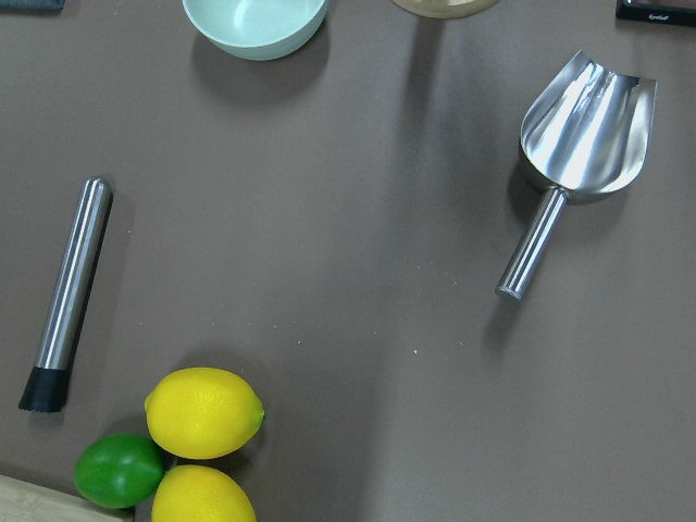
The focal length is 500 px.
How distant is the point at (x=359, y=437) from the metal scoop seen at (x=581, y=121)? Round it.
12in or so.
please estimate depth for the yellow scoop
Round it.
The camera can't see the yellow scoop from here.
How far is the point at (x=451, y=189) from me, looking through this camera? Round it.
Roughly 17in.
